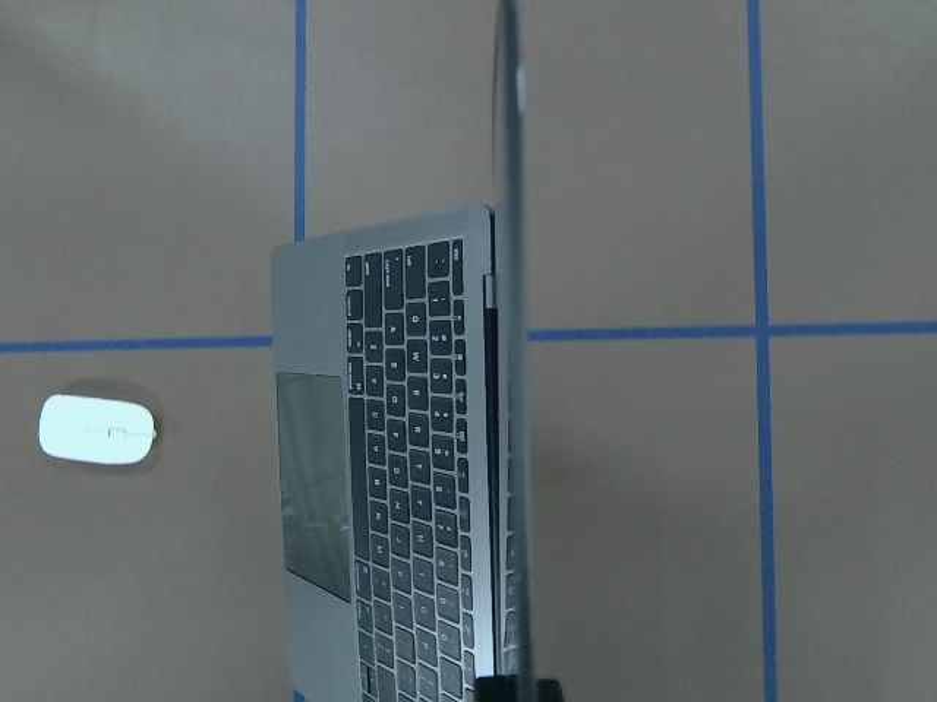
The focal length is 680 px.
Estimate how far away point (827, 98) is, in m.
0.552
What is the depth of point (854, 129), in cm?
54.8
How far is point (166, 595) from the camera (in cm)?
60.3
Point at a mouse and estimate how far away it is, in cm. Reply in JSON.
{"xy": [90, 430], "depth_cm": 60.0}
